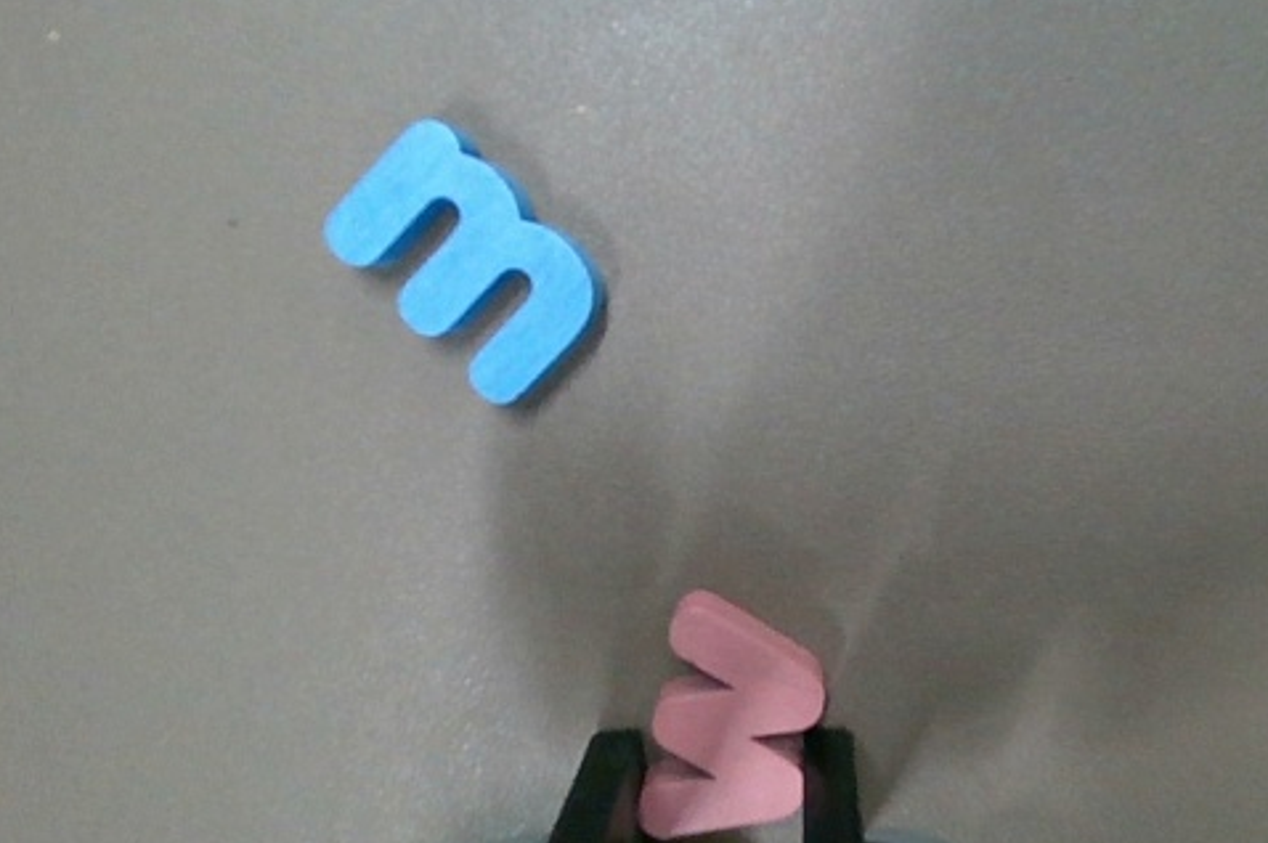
For a two-finger grasp, how wide is the zigzag letter at (733, 727)?
[A] 1.0 centimetres [B] 2.2 centimetres [C] 4.6 centimetres
Answer:
[B] 2.2 centimetres
How long is the zigzag letter at (733, 727), measured along its longest visible side?
[A] 0.6 centimetres [B] 1.0 centimetres [C] 3.3 centimetres [D] 1.8 centimetres
Answer:
[C] 3.3 centimetres
